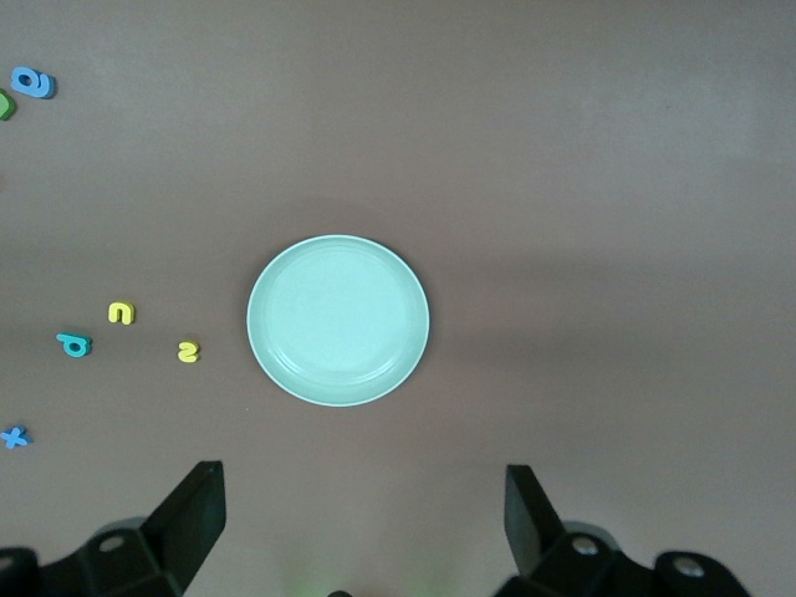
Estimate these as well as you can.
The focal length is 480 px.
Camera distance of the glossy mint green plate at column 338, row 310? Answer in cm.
about 54.4 centimetres
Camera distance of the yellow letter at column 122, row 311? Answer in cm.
about 53.0 centimetres
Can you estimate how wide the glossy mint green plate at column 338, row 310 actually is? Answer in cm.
about 19.7 centimetres
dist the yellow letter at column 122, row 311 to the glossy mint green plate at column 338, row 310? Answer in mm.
about 239 millimetres
